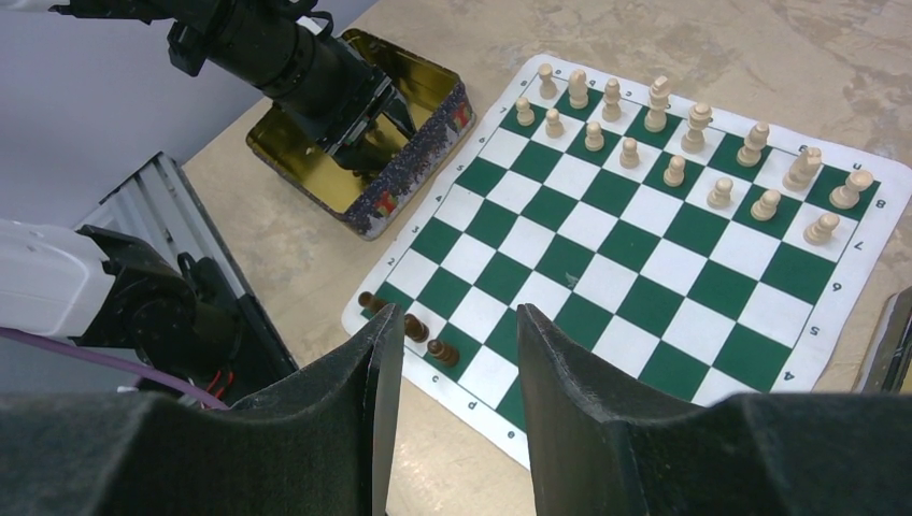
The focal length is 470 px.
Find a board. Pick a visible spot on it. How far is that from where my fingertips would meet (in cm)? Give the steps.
Where the fingertips would meet: at (459, 313), depth ≈ 15.0 cm
Board: at (688, 289), depth ≈ 34.7 cm
Forward = object depth - fingertip depth = 34.7 - 15.0 = 19.7 cm
Right of the fingertips ≈ 16.9 cm
Down from the fingertips ≈ 0.3 cm
Distance = √(forward² + right² + down²) = √(19.7² + 16.9² + 0.3²) = 26.0 cm
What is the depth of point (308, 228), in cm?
47.5
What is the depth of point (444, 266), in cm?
41.3
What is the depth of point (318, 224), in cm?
47.3
